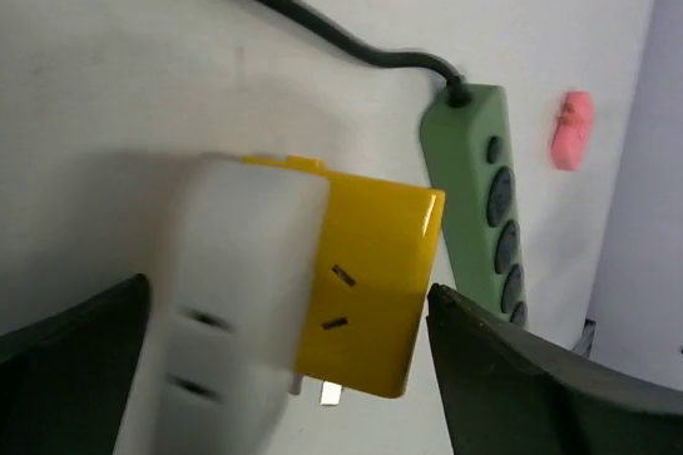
how far do I still have to push forward to be even with the pink plug at pixel (577, 115)
Measure in cm. Looks like 28.1 cm.
Relative to the gripper, is the pink plug at pixel (577, 115) on the left? Return a boolean. false
Give the lateral move that would center the gripper on the white plug at pixel (246, 228). Measure in cm. About 0.8 cm left, I think.
